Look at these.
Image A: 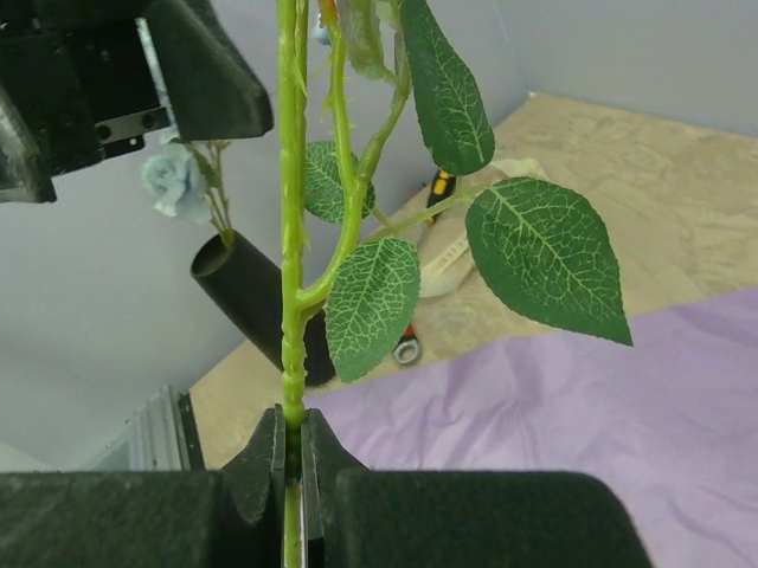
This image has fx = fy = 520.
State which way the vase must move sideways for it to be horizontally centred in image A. Right.
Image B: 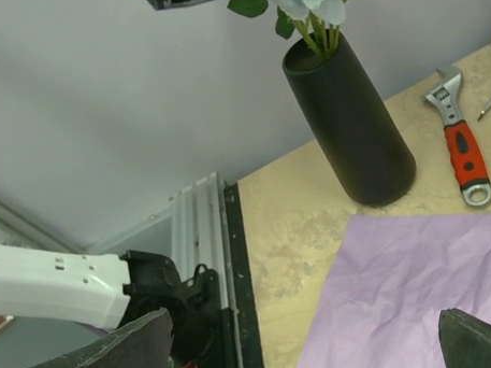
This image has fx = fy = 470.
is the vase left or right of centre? Right.
